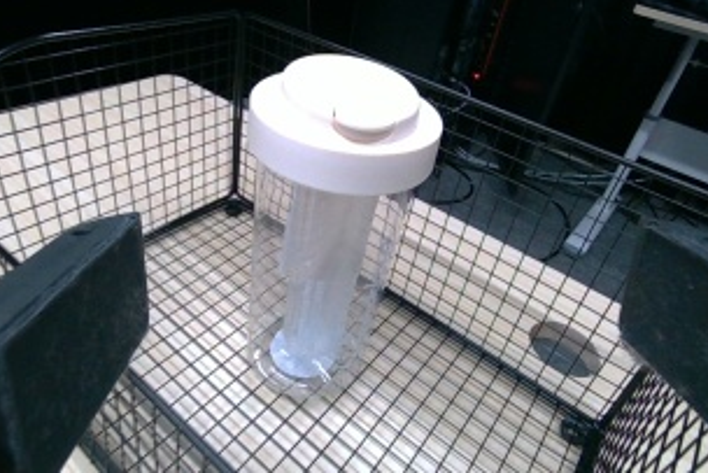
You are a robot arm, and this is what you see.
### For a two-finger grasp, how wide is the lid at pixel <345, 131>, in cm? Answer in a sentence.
For the lid at pixel <345, 131>, the width is 8 centimetres.

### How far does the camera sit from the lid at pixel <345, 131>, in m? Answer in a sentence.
From where the picture was taken, the lid at pixel <345, 131> is about 0.19 metres away.

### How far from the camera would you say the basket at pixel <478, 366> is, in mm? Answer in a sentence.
Along the camera's viewing axis, the basket at pixel <478, 366> is 330 millimetres out.

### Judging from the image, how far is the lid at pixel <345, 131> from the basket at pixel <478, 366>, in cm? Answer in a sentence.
The lid at pixel <345, 131> and the basket at pixel <478, 366> sit about 22 centimetres from each other.

